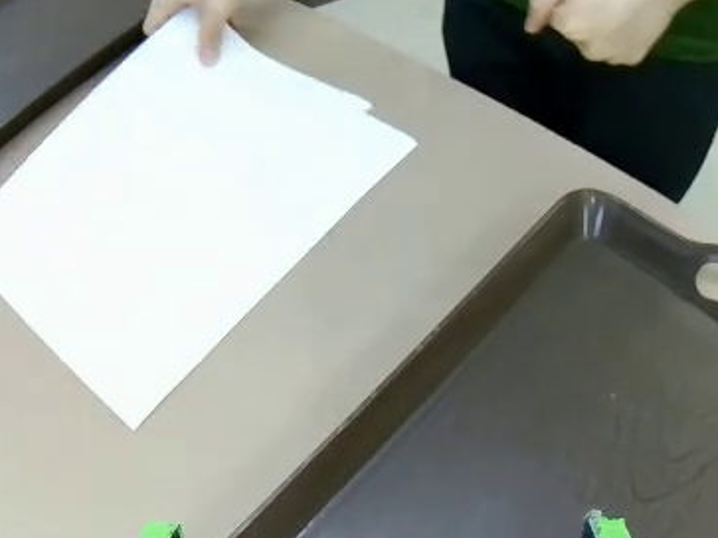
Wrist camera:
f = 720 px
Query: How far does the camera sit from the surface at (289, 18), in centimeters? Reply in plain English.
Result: The surface at (289, 18) is at a depth of 65.9 centimeters.
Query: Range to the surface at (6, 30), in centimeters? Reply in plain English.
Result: From the viewpoint of this photo, the surface at (6, 30) is 73.0 centimeters away.
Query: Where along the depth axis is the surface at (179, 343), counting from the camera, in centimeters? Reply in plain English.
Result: From where the picture was taken, the surface at (179, 343) is about 47.1 centimeters away.
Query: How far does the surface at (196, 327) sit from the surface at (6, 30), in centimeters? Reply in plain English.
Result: Measured in 3D, the distance from the surface at (6, 30) to the surface at (196, 327) is 50.5 centimeters.
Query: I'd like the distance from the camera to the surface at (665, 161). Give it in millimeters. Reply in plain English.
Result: The surface at (665, 161) is at a depth of 777 millimeters.
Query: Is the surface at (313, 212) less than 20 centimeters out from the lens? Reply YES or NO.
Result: NO.
